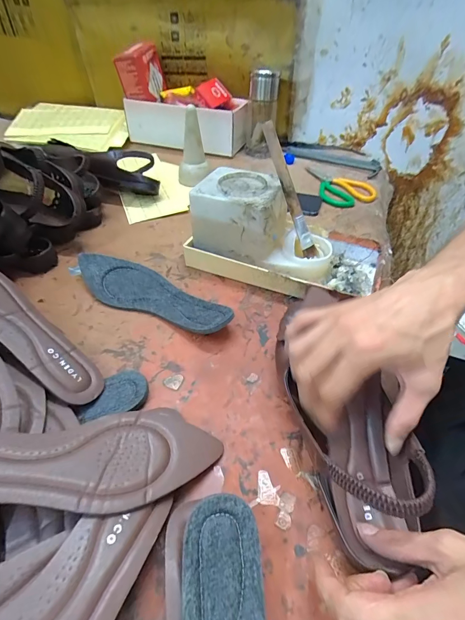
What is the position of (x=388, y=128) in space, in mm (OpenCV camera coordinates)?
(378, -440, 802)

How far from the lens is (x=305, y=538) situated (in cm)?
26.1

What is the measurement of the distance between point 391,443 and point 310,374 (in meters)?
0.083

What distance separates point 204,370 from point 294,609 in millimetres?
217

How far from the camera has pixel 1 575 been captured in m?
0.208

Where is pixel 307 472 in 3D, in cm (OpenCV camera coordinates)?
(6.9, 14.9, 29.7)

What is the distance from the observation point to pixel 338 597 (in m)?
0.190

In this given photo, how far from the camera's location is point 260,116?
2.658 feet

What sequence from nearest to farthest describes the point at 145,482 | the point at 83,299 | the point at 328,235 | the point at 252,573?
the point at 252,573, the point at 145,482, the point at 83,299, the point at 328,235

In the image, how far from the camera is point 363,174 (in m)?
0.755

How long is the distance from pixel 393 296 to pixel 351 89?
726 mm

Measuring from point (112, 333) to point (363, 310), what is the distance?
29.6 cm

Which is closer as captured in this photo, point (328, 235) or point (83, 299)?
point (83, 299)

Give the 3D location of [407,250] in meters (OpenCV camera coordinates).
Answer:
(0.524, -0.179, 0.987)

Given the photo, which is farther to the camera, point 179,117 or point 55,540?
point 179,117

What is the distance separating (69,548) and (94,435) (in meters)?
0.079

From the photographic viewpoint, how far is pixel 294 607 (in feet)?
0.755

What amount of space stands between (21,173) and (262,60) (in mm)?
627

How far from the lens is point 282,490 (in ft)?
0.934

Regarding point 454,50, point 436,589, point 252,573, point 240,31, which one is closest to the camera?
point 436,589

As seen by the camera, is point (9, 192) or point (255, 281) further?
point (9, 192)

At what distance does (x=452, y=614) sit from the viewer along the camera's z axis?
0.163m

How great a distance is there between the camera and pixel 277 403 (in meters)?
0.343
